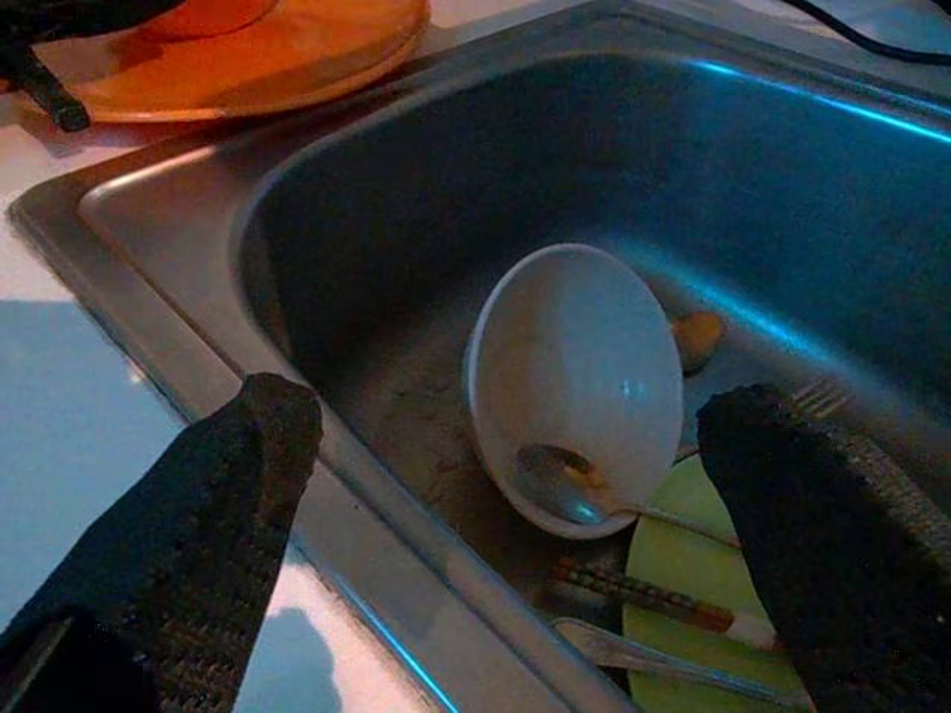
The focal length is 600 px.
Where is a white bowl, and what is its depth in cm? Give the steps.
Pixel: (581, 372)
Edges: (542, 249), (609, 534)
Size in the image = √((609 - 542)² + (534 - 249)²) = 293 px
Physical size ≈ 16.4 cm
Depth = focal length · physical size / size in the image = 600 · 16.4 / 293 = 33.6 cm
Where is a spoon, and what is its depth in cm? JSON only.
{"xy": [559, 467], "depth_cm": 34.9}
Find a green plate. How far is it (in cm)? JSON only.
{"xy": [699, 581], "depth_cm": 32.0}
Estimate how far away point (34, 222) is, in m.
0.233
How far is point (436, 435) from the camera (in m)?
0.383
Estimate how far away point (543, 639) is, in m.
0.138
